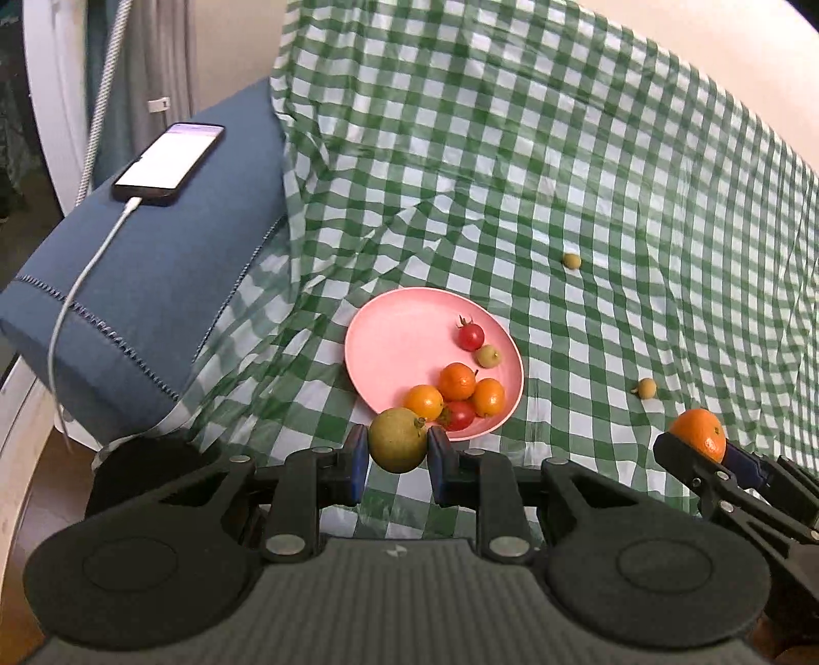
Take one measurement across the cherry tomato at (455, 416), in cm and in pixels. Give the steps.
Actual size ≈ 3.6 cm
Edges: (439, 416), (475, 416)
Size in the image = 475 - 439 = 36 px
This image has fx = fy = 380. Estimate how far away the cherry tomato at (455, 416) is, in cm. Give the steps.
Distance = focal length * actual size / size in the image = 380 * 3.6 / 36 = 38.0 cm
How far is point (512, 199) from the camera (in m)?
0.64
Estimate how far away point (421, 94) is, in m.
0.57
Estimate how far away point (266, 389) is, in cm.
35.5
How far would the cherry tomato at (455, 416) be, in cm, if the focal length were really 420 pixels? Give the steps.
Distance = focal length * actual size / size in the image = 420 * 3.6 / 36 = 42.0 cm
